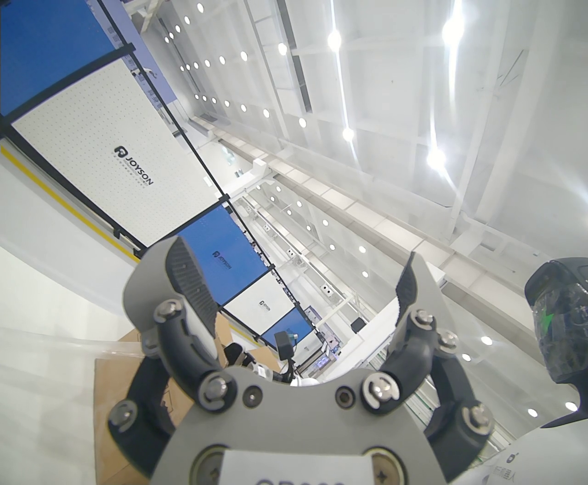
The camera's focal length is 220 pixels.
Input: dist the surface at x=264, y=338 to the surface at x=66, y=152?
Output: Approx. 413 centimeters
Input: Determine whether the surface at x=66, y=244 is located at a distance greater than 300 centimeters from the camera. Reply YES or NO.
Output: NO
Input: How far is the surface at x=66, y=244 away from the surface at x=106, y=119?
Output: Approx. 102 centimeters
Input: please estimate depth for the surface at x=150, y=164
Output: Approx. 199 centimeters
Input: Determine whether the surface at x=138, y=216 is located at a distance greater than 330 centimeters from the camera. Reply YES or NO.
Output: NO
Input: Relative to the camera, is the surface at x=280, y=307 farther off than the surface at x=106, y=119? Reply YES or NO.
Output: YES
Input: Depth comparison between the surface at x=66, y=152 and the surface at x=264, y=338: which is farther?
Output: The surface at x=264, y=338
Input: What is the distance between the surface at x=138, y=216 and the surface at x=150, y=164, measured point to point?
Output: Approx. 54 centimeters
